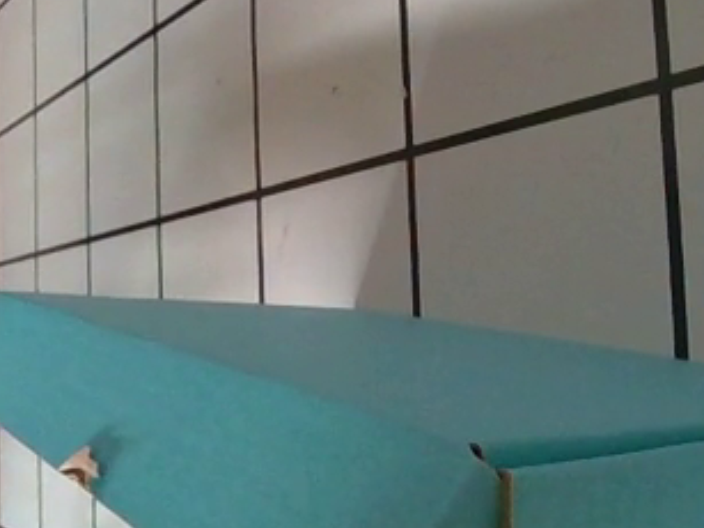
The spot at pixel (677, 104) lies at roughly 22 centimetres from the camera.
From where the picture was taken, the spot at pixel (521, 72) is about 27 centimetres away.
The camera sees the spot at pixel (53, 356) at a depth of 20 centimetres.
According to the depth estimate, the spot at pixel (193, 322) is 21 centimetres from the camera.
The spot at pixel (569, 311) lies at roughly 25 centimetres from the camera.
